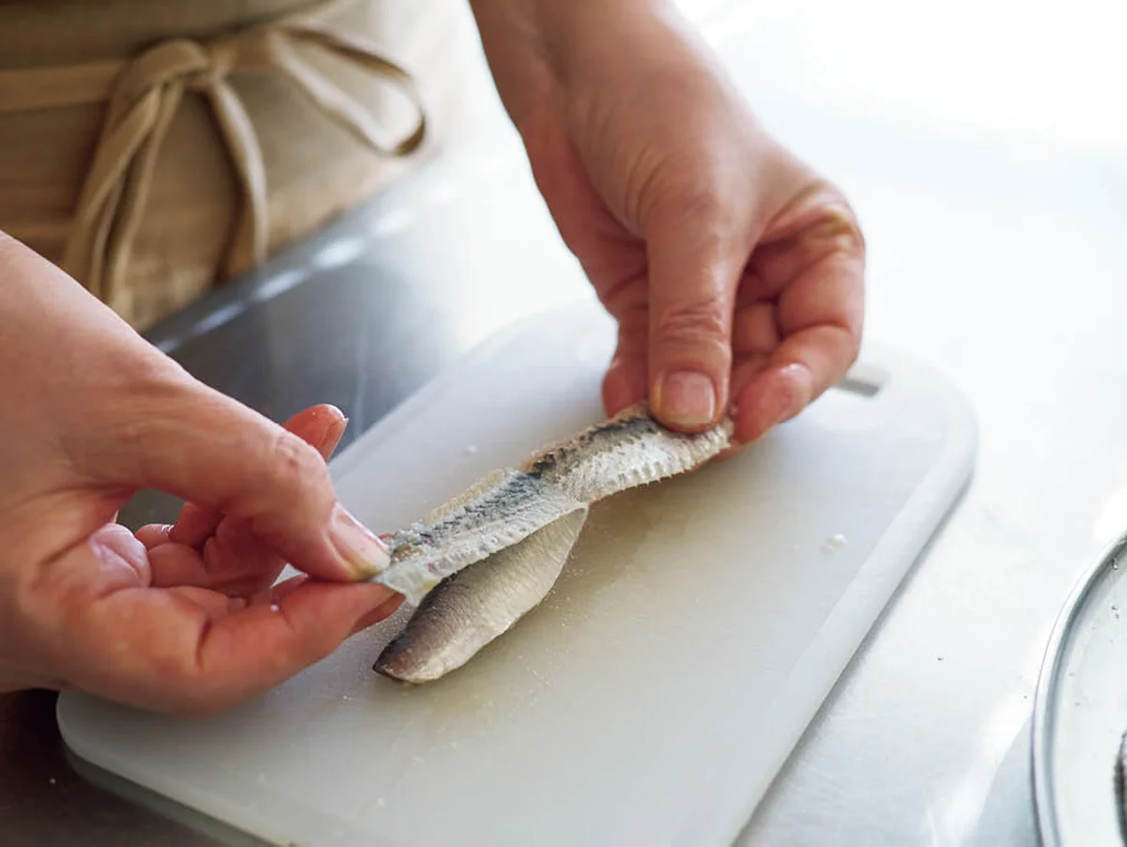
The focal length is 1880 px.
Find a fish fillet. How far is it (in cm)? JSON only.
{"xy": [518, 536], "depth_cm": 47.7}
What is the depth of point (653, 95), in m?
0.576
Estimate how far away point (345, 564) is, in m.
0.440
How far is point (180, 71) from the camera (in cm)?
58.0
